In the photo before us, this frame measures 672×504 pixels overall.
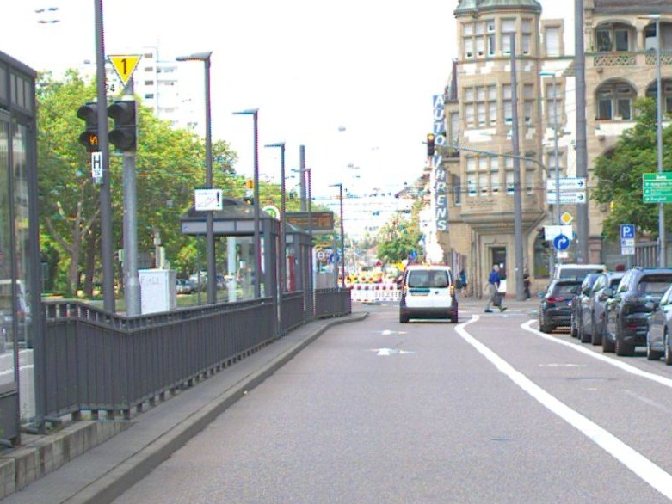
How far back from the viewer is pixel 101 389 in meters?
23.1

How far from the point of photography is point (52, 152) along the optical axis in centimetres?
2111

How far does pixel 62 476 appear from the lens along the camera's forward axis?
772 inches

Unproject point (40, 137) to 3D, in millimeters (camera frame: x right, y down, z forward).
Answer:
(-1973, -763, 19814)

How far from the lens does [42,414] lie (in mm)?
19705

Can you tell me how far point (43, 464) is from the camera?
18.5 meters

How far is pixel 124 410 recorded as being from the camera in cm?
2475

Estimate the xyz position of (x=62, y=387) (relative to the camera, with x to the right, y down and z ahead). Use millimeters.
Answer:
(-1954, 965, 21114)

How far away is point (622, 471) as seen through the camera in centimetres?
2290

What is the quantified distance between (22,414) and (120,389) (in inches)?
240

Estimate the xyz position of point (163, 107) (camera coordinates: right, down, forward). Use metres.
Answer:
(-1.82, -1.52, 31.30)

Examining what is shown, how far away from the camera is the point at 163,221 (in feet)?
103

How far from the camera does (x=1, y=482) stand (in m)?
16.6
